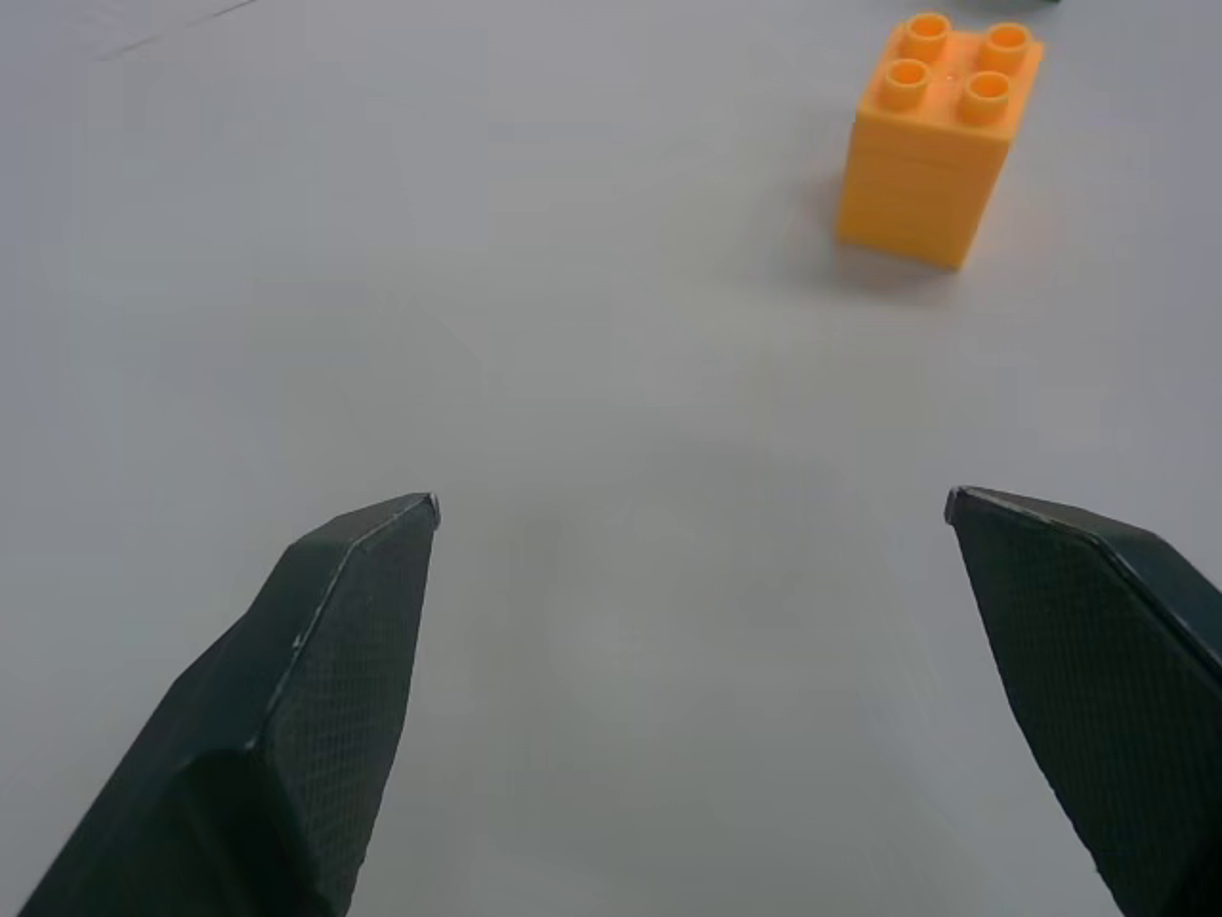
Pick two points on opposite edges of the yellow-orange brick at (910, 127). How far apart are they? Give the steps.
Physical span ≈ 3.0 cm
Opposite edges: (858, 110), (1005, 159)
Span in pixels = sqrt((1005 - 858)^2 + (159 - 110)^2) = 155 px
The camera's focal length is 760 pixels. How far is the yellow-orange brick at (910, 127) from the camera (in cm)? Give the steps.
Distance from the camera = focal length * physical span / span in pixels = 760 * 3.0 / 155 = 14.7 cm
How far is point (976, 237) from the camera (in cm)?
17.0
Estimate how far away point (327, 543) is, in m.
0.073
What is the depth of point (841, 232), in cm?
17.0
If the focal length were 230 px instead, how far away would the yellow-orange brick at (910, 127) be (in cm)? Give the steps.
Distance from the camera = focal length * physical span / span in pixels = 230 * 3.0 / 155 = 4.5 cm
